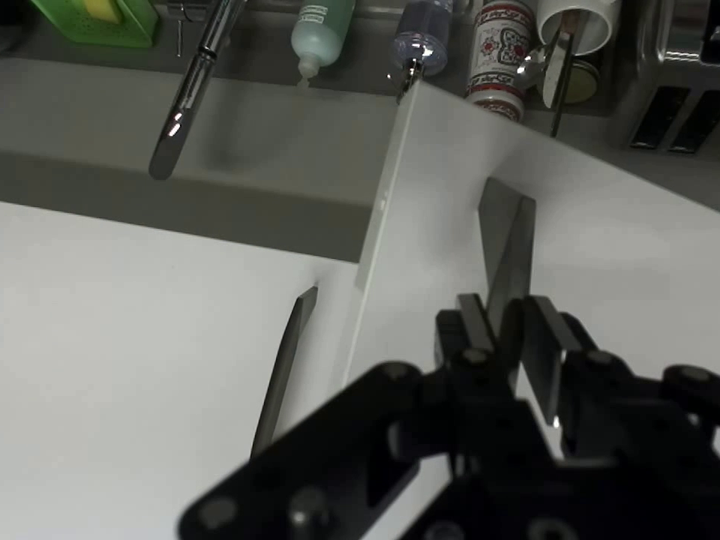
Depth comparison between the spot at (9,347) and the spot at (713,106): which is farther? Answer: The spot at (713,106) is farther.
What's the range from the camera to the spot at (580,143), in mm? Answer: Close to 819 mm.
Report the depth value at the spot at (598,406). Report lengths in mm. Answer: Around 111 mm.
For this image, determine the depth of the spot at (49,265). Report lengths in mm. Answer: The camera is 528 mm from the spot at (49,265).
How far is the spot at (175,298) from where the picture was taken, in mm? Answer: Around 494 mm.
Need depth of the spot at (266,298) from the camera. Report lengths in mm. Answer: Maybe 477 mm.
